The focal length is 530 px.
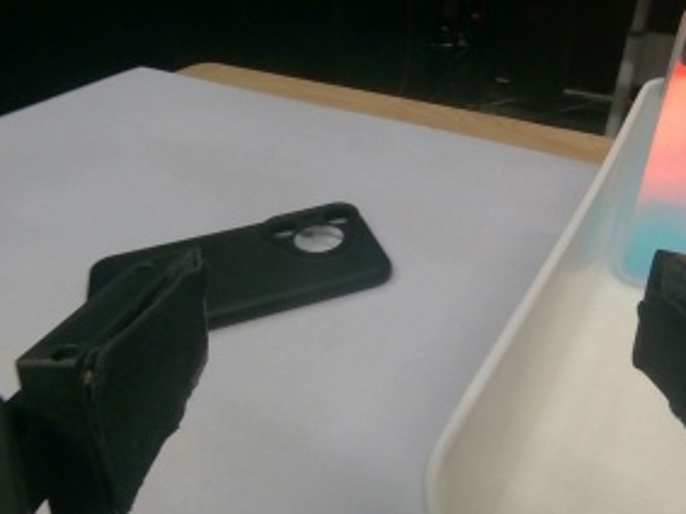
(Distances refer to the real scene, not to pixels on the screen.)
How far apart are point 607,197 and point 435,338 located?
0.102 meters

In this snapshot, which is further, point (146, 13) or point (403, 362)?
point (146, 13)

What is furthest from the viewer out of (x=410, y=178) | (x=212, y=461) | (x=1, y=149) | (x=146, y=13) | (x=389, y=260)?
(x=146, y=13)

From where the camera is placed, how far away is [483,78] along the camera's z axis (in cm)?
202.5

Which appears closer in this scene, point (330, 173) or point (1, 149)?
point (330, 173)

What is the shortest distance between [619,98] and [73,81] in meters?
1.463

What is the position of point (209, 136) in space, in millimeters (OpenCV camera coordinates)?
(-118, -107, 471)

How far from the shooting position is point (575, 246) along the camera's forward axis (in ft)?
0.579

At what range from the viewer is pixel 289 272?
0.962 ft

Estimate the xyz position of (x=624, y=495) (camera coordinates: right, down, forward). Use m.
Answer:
(0.103, 0.087, 0.188)

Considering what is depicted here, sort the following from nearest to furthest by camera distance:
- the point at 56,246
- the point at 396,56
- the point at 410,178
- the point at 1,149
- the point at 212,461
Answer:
the point at 212,461
the point at 56,246
the point at 410,178
the point at 1,149
the point at 396,56

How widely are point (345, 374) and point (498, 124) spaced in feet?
1.139

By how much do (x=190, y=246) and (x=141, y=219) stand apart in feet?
0.217

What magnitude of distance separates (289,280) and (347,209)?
72 millimetres

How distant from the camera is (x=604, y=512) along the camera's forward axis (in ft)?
0.604

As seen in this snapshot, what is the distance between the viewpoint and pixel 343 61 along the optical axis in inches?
61.72

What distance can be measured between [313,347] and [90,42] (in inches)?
49.15

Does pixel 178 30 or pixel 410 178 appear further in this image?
pixel 178 30

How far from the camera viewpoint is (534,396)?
0.195m

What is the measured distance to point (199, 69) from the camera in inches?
27.22

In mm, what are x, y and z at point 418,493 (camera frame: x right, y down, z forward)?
(29, 89, 198)

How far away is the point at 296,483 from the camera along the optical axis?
20.6 centimetres

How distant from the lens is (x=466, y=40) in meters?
1.852
